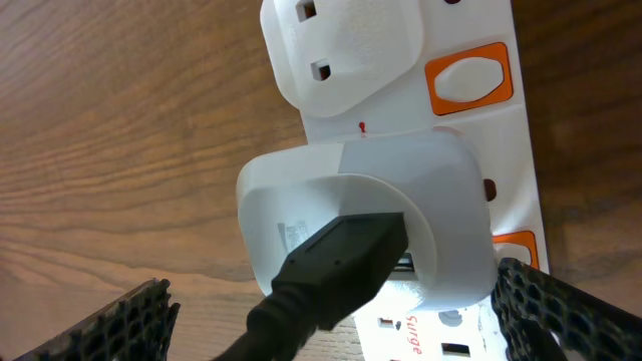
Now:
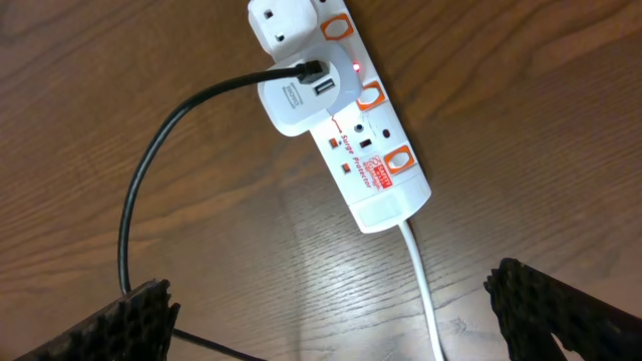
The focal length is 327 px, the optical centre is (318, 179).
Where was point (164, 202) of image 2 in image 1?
[130, 249]
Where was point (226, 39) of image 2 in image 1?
[240, 36]
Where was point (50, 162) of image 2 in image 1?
[21, 149]
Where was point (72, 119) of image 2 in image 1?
[40, 103]
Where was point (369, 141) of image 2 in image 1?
[465, 351]
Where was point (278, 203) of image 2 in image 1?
hidden
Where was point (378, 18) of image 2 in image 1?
[592, 64]
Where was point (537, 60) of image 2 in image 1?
out of view
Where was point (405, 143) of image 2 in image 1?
out of view
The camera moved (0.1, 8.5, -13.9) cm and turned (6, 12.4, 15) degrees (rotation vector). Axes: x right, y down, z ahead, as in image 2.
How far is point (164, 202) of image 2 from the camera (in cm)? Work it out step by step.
Same point in image 1: (130, 249)
Lens distortion: small
Without the rotation = (130, 249) rotated by (-6, -12.4, -15) degrees = (47, 368)
Disparity in y = 368 - 202 = 166 px
Pixels from centre = 368 - 179 = 189 px
Depth = (focal length * move down - pixels from centre * move ahead) / disparity = (327 * 8.5 - 189 * (-13.9)) / 166 = (2779.5 - (-2627.1)) / 166 = 5406.6 / 166 = 32.6 cm
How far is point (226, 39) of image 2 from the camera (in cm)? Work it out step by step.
Same point in image 1: (240, 36)
Lens distortion: small
Without the rotation = (240, 36) rotated by (-6, -12.4, -15) degrees = (132, 99)
Disparity in x = 132 - 226 = -94 px
Pixels from centre = 132 - 318 = -186 px
Depth = (focal length * move right - pixels from centre * move ahead) / disparity = (327 * 0.1 - (-186) * (-13.9)) / (-94) = (32.7 - 2585.4) / (-94) = -2552.7 / (-94) = 27.2 cm
